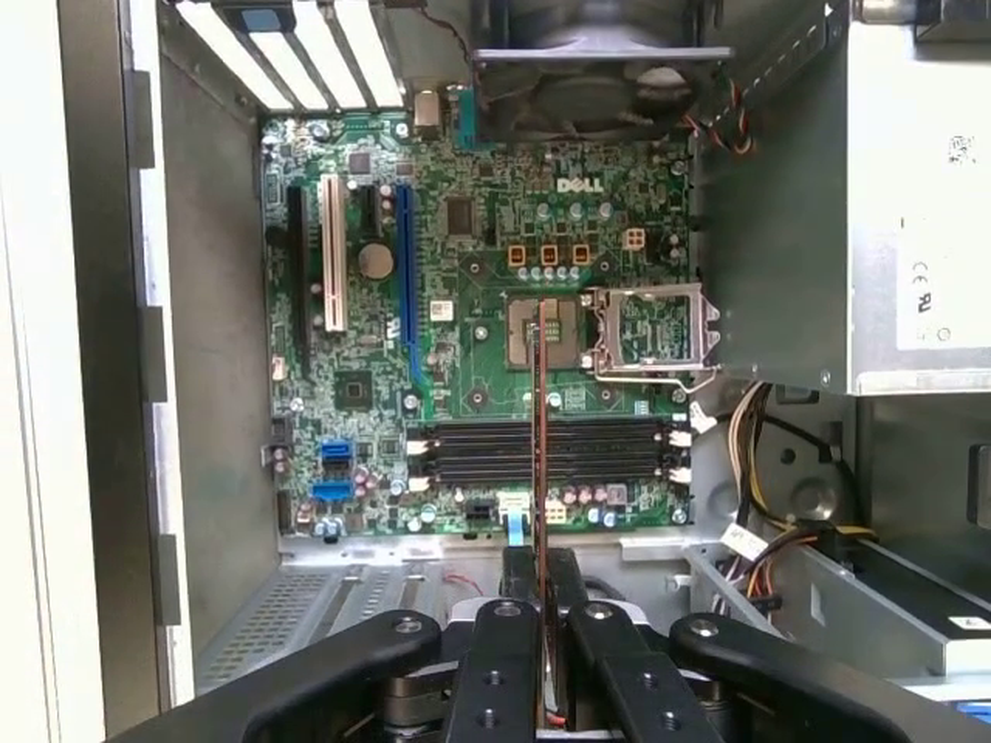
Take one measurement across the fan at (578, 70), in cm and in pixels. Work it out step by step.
True size ≈ 8.6 cm
Opposite edges: (476, 70), (711, 70)
Size in pixels = 711 − 476 = 235 px
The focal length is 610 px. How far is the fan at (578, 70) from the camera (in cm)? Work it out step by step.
Depth = focal length × true size / size in pixels = 610 × 8.6 / 235 = 22.3 cm
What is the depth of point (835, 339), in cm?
22.4
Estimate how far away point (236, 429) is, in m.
0.312
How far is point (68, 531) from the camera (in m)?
0.203
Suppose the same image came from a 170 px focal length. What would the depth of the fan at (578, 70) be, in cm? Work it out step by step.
Depth = focal length × true size / size in pixels = 170 × 8.6 / 235 = 6.2 cm
